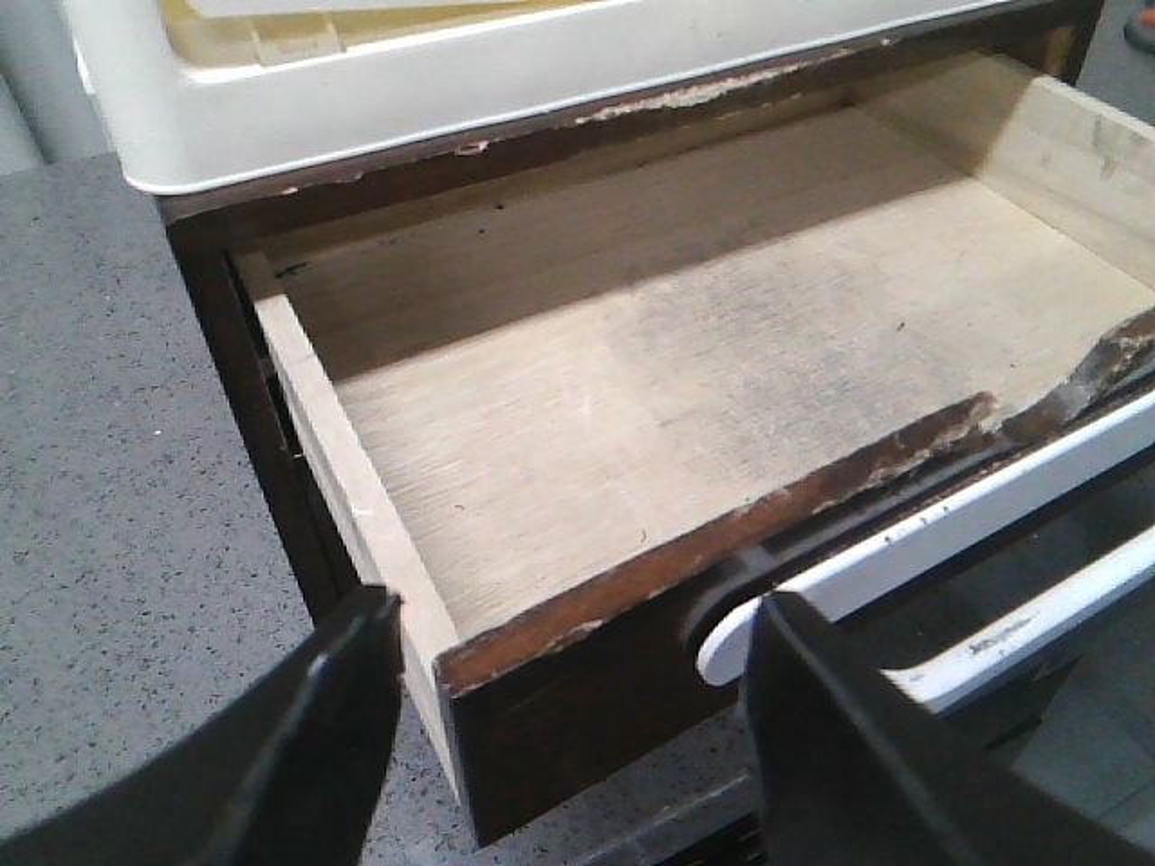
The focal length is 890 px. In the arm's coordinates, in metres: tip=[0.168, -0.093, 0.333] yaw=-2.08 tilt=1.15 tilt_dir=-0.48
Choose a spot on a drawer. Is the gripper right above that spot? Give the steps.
Drawer: at (607, 368)
Spot straight below the gripper: below the picture
Offset right in the picture ≈ 0.008 m
Offset up in the picture ≈ 0.167 m
Picture right, in the arm's axes = (cos(yaw), sin(yaw)) = (cos(-2.08), sin(-2.08)) = (-0.487, -0.873)
Picture up, in the arm's axes = (-sin(yaw), cos(yaw)) = (0.873, -0.487)
Move = offset right × picture right + offset up × picture up = 0.008 × (-0.487, -0.873) + 0.167 × (0.873, -0.487) = (0.142, -0.088) m
New position = tip + move = (0.168, -0.093) + (0.142, -0.088) = (0.310, -0.181) m
Length of the move = √(0.142² + (-0.088)²) = 0.167 m
Lined up (within 0.02 m)? 0.167 ≥ 0.02, so no
